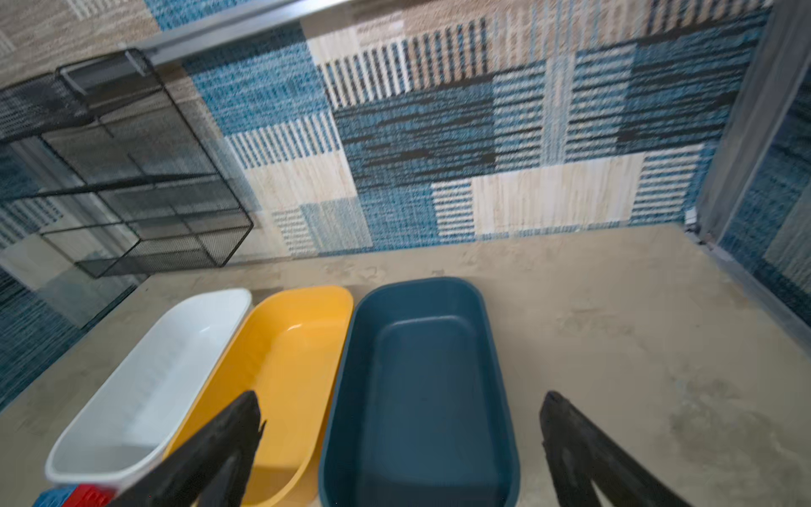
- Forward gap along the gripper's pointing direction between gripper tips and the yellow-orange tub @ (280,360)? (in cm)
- 24.4cm
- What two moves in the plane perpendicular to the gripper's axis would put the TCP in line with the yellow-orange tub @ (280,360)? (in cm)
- 17.9cm left; 23.2cm down
